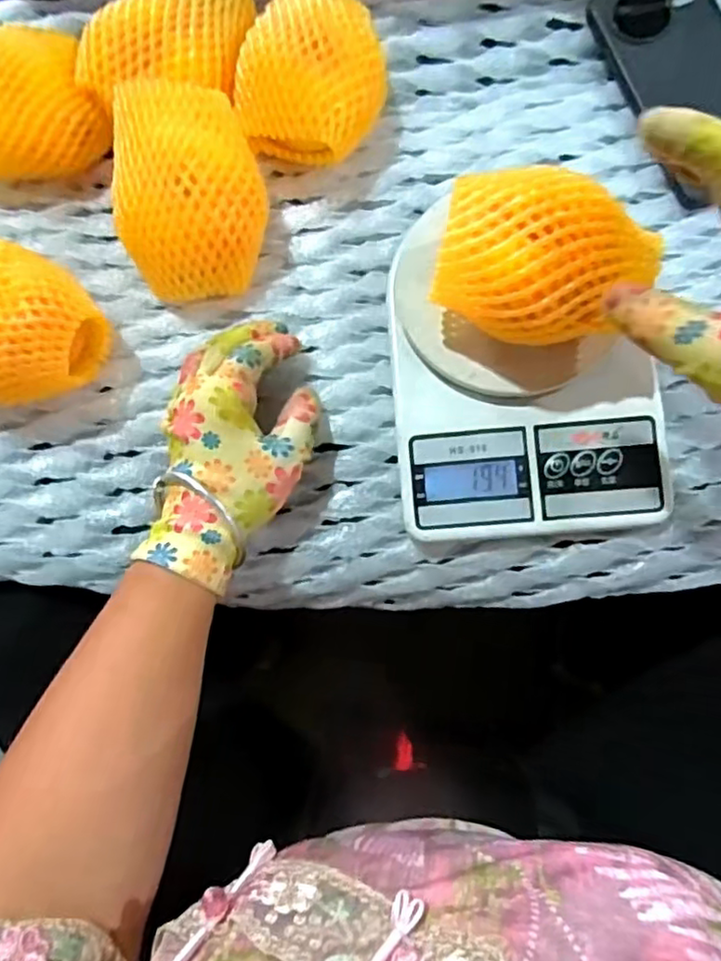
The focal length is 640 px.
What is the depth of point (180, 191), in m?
0.361
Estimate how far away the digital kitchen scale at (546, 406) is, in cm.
38.2
